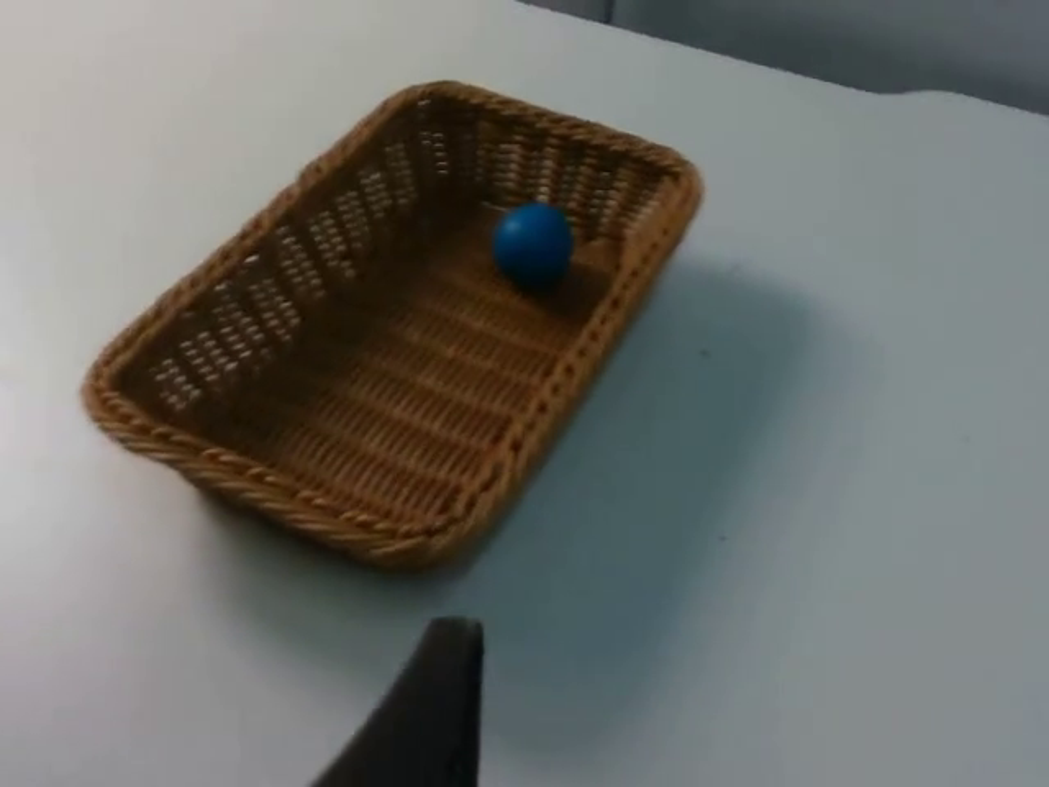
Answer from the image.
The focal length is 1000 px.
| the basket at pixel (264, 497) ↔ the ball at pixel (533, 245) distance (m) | 0.219 |
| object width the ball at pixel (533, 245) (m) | 0.042 |
